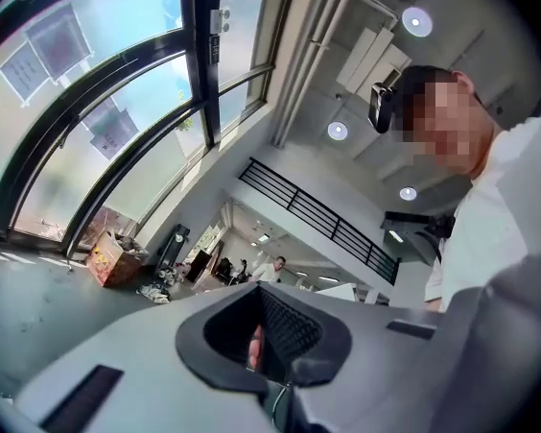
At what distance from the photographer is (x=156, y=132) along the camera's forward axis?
1.216 meters

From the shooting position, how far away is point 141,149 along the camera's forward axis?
111.8 cm

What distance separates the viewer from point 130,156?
3.469 ft

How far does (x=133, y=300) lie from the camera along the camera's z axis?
3.830ft

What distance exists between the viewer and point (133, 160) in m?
1.081

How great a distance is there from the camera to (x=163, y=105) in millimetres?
1078
